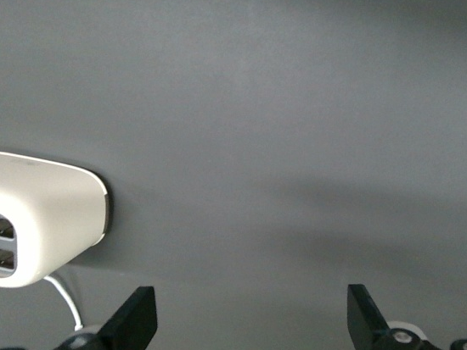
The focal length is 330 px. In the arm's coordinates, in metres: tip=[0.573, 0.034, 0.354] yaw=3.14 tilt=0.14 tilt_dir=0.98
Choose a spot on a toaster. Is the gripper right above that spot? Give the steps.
Toaster: pixel (45, 219)
Spot straight below the gripper: (284, 175)
Offset right in the picture ~ -0.288 m
Offset up in the picture ~ -0.025 m
Picture right, in the arm's axes = (cos(yaw), sin(yaw)) = (cos(3.14), sin(3.14)) = (-1.000, 0.002)
Picture up, in the arm's axes = (-sin(yaw), cos(yaw)) = (-0.002, -1.000)
Move = offset right * picture right + offset up * picture up = -0.288 * (-1.000, 0.002) + (-0.025) * (-0.002, -1.000) = (0.288, 0.024) m
Goal = tip + move = (0.573, 0.034) + (0.288, 0.024) = (0.861, 0.058) m
Length of the move = sqrt(0.288**2 + 0.024**2) = 0.289 m
Lined up (within 0.02 m)? 0.289 >= 0.02, so no
